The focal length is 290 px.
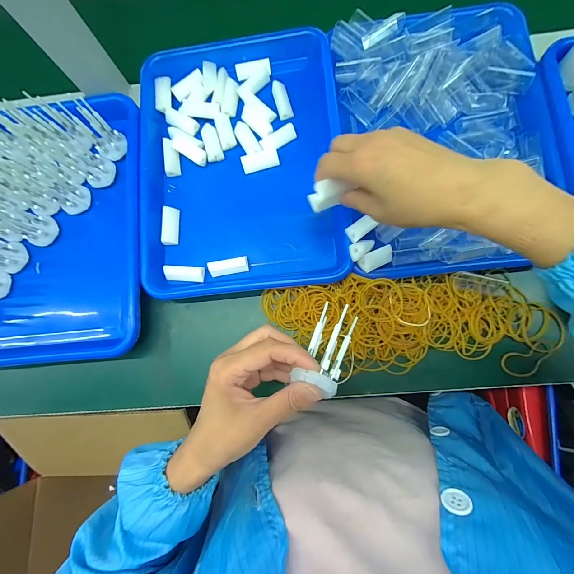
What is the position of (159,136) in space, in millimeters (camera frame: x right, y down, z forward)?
(-164, -193, 390)

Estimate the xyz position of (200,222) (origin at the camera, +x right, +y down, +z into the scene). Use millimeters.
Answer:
(-110, -83, 384)

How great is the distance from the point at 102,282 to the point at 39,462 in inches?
17.66

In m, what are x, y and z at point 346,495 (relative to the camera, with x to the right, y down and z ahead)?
(0.047, 0.163, 0.225)

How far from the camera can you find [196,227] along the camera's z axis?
0.38 metres

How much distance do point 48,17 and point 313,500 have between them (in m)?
0.54

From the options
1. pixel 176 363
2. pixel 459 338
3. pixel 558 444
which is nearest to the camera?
pixel 459 338

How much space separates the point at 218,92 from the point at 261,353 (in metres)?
0.36

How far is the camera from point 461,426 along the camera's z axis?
359 mm

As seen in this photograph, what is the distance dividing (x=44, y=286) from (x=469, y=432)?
56.6 cm

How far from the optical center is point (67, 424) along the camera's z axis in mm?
652

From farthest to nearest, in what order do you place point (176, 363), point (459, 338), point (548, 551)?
point (176, 363), point (459, 338), point (548, 551)

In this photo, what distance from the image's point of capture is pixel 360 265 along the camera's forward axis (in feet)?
1.05

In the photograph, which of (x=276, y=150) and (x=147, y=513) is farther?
(x=276, y=150)

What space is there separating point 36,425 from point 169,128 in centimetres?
62.6

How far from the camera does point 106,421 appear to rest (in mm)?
727

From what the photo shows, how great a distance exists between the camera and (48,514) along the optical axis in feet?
1.87

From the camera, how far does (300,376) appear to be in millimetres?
223

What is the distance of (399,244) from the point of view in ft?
1.11

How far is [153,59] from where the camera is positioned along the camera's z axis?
39.6cm

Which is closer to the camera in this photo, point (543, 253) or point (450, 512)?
point (543, 253)

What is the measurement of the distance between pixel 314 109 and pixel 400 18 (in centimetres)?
14.8

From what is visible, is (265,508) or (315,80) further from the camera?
(315,80)
